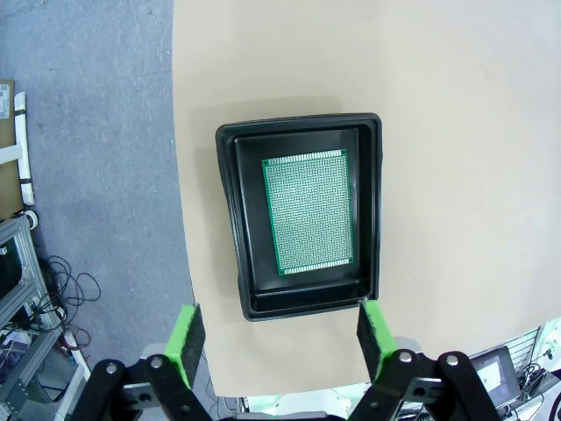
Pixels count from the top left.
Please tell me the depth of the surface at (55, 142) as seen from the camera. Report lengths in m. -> 1.022
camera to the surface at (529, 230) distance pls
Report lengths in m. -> 0.348
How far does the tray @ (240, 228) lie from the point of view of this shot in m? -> 0.272
